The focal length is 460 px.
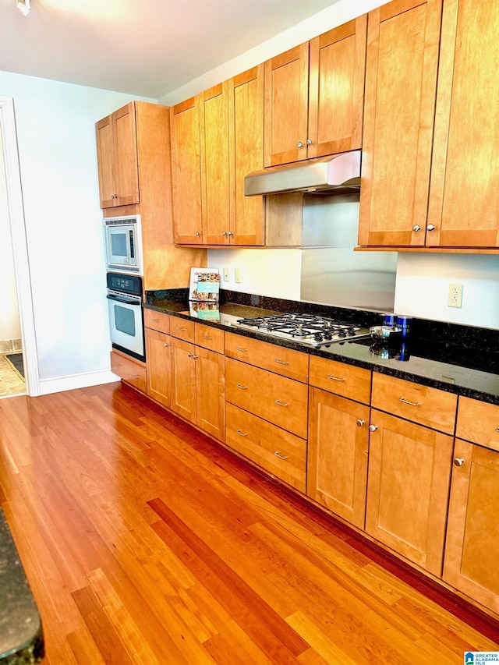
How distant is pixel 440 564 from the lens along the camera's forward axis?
1771 millimetres

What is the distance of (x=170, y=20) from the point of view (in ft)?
8.97

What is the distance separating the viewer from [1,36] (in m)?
2.96

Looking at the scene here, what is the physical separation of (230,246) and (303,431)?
142 centimetres

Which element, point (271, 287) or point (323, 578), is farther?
point (271, 287)

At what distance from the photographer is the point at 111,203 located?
159 inches

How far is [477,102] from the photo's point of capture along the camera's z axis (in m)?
1.71

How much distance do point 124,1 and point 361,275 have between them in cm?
199

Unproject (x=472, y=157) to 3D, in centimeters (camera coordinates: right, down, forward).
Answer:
(85, -67, 175)

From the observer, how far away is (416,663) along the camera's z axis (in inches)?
60.8

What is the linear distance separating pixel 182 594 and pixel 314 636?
21.4 inches

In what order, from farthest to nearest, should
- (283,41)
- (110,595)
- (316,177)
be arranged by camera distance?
(283,41) > (316,177) > (110,595)

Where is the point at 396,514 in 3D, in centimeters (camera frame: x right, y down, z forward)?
(61, 76, 191)

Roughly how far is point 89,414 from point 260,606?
2.38m

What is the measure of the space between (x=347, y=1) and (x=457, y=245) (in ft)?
5.34

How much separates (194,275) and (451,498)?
269 cm

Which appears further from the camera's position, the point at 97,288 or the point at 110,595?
the point at 97,288

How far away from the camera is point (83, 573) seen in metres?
1.97

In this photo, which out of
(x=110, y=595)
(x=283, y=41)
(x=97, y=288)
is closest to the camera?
(x=110, y=595)

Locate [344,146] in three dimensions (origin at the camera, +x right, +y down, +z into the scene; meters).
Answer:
(0.46, -0.90, 2.23)

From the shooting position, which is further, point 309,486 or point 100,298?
point 100,298

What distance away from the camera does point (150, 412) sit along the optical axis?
12.3ft

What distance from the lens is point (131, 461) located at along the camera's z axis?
9.58 ft
